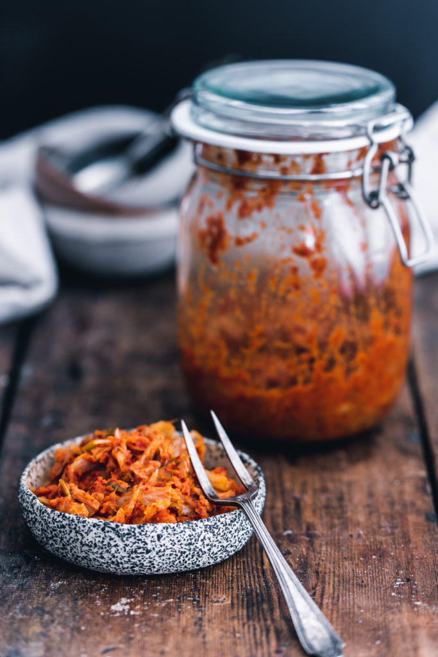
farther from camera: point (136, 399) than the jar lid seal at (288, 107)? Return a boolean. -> true
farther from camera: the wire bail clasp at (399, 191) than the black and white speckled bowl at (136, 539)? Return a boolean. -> true
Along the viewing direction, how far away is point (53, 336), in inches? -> 27.6 in
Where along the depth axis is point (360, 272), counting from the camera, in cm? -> 54.6 cm
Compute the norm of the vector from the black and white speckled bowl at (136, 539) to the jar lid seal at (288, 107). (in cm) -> 19.9 cm
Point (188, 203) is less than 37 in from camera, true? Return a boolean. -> true
